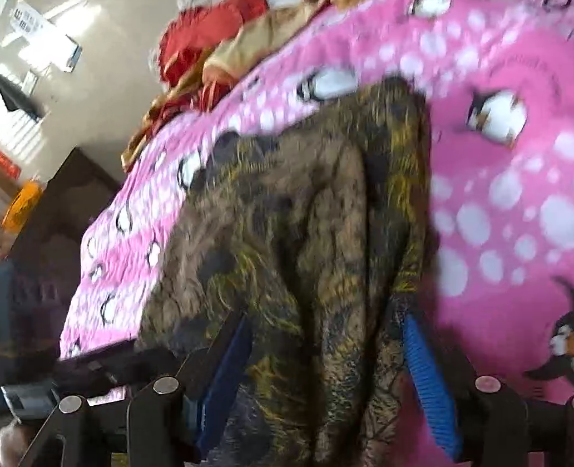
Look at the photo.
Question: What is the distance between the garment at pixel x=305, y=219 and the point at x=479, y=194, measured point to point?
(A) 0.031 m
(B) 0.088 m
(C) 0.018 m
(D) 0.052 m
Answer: B

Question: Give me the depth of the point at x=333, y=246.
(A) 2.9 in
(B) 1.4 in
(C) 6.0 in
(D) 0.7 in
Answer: C

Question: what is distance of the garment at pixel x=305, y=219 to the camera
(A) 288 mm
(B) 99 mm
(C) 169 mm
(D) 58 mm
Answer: C

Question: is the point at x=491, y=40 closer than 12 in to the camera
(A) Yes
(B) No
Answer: A

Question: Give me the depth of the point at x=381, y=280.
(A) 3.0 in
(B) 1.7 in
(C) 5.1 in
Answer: C

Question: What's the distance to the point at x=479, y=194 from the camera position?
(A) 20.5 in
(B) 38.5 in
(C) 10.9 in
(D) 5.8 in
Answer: D

